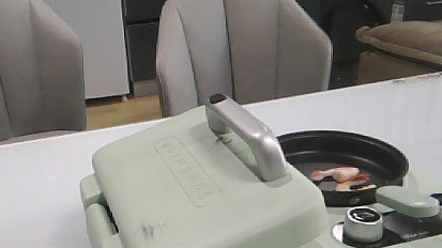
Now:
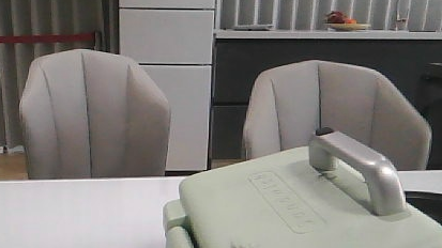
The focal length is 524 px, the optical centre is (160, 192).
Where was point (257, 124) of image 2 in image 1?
[168, 56]
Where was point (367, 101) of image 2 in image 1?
[271, 19]
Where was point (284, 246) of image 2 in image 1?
[187, 222]
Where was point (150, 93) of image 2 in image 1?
[57, 30]
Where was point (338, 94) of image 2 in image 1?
[244, 15]
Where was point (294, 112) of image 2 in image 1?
[203, 39]
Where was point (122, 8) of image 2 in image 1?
out of view
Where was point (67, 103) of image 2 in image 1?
out of view
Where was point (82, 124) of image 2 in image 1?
out of view
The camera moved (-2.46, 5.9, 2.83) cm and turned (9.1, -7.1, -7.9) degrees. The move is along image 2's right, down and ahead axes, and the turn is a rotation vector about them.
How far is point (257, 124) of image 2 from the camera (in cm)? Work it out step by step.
Match in image 1: (168, 56)
Lens distortion: small
With the camera's turn undone = (168, 56) rotated by (-9.1, 7.1, 7.9) degrees = (245, 148)
Disparity in y = 148 - 124 = 24 px
Pixels from centre = 148 - 192 = -44 px
Depth = (focal length * move down - pixels from centre * move ahead) / disparity = (524 * 5.9 - (-44) * 2.83) / 24 = (3091.6 - (-124.52)) / 24 = 3216.12 / 24 = 134.0 cm
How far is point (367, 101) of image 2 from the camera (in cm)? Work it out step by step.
Match in image 1: (271, 19)
Lens distortion: small
With the camera's turn undone = (271, 19) rotated by (-9.1, 7.1, 7.9) degrees = (353, 124)
Disparity in y = 124 - 101 = 23 px
Pixels from centre = 124 - 192 = -68 px
Depth = (focal length * move down - pixels from centre * move ahead) / disparity = (524 * 5.9 - (-68) * 2.83) / 23 = (3091.6 - (-192.44)) / 23 = 3284.04 / 23 = 142.8 cm
